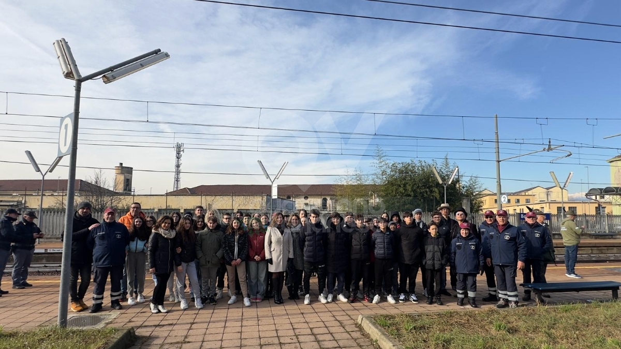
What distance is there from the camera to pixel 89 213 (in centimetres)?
697

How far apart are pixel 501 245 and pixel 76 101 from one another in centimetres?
729

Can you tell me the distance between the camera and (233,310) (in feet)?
21.2

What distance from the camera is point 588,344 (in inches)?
168

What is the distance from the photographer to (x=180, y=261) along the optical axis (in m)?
6.60

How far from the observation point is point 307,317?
19.7ft

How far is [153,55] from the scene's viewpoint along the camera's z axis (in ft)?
17.9

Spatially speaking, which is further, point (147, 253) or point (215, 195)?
point (215, 195)

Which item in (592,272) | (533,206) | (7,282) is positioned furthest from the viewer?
(533,206)

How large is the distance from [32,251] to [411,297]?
28.8ft

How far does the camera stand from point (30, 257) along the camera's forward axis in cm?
866

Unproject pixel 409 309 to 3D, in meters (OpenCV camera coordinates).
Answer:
(1.75, 2.40, 6.52)

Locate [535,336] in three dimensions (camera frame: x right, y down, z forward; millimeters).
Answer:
(2793, 2018, 4562)

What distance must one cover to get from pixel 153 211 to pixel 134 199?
75.7 feet

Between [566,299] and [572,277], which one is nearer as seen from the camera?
[566,299]

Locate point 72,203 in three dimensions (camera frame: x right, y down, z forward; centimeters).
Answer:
(-325, 40, 503)

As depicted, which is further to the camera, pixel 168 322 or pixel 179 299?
pixel 179 299

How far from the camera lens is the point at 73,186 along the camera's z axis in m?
5.13

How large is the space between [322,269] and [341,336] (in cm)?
211

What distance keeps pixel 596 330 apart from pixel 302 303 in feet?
14.6

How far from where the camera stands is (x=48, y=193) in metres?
50.1

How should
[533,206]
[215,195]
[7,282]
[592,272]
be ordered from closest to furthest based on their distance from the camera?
1. [7,282]
2. [592,272]
3. [215,195]
4. [533,206]

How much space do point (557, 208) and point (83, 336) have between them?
61032mm
